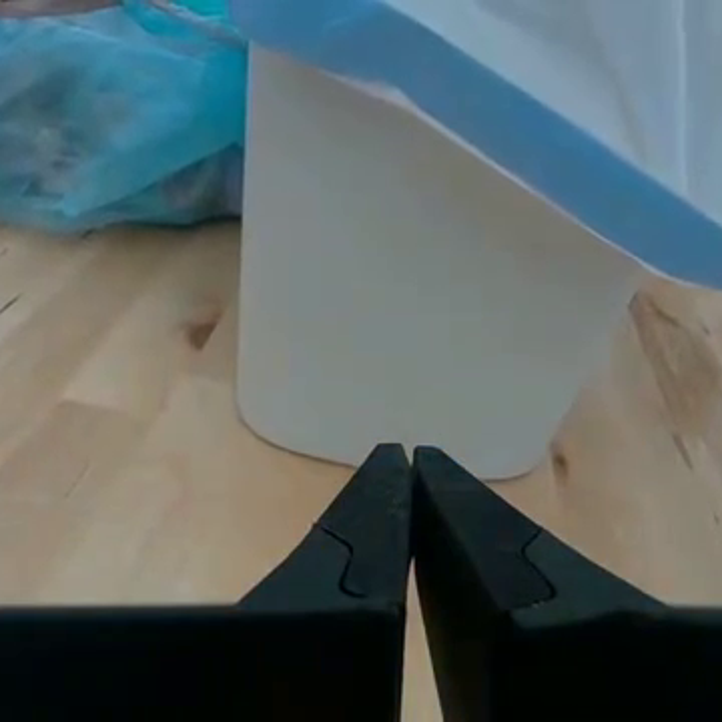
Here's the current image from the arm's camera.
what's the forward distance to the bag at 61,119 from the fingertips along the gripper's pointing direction Roughly 30.3 centimetres ahead of the tips.
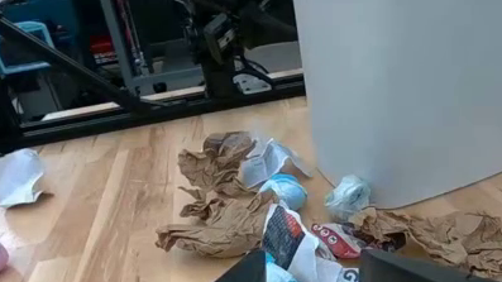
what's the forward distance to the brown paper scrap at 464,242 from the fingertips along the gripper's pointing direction Roughly 18.4 centimetres ahead of the tips.
